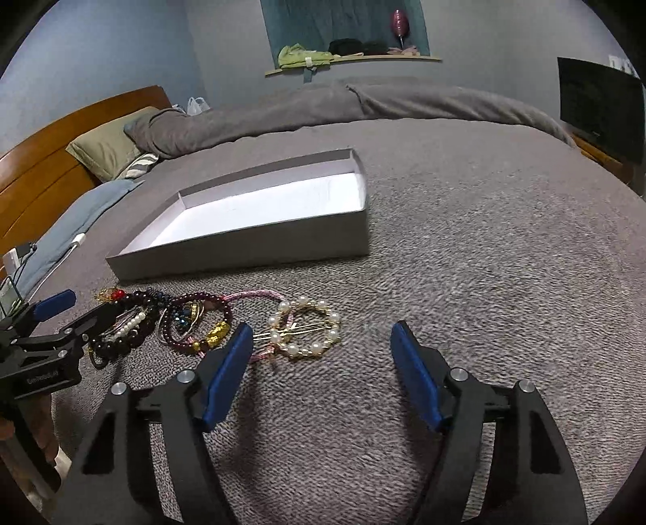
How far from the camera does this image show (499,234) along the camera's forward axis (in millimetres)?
165

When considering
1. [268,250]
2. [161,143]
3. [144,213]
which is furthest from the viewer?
[161,143]

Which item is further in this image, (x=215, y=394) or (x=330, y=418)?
(x=330, y=418)

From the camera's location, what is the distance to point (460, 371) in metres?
0.07

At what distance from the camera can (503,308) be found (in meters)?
0.12

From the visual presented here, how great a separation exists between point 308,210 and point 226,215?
0.392ft

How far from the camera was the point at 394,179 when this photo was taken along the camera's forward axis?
0.28m

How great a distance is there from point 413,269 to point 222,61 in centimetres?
265.9

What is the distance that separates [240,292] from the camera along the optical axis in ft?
0.56

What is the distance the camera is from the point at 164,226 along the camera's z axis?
0.32m

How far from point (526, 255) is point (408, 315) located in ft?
0.37

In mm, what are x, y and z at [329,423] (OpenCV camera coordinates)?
(4, 74, 99)

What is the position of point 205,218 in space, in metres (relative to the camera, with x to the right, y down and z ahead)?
(-0.158, -0.064, 0.314)

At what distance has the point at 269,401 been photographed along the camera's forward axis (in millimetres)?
111

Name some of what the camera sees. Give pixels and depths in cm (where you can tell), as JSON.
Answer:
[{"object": "box", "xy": [250, 250], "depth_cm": 18.4}, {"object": "pink cord", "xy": [254, 294]}]

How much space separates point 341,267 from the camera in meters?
0.18

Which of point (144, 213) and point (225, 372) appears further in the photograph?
point (144, 213)

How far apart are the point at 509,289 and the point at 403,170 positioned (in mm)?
227
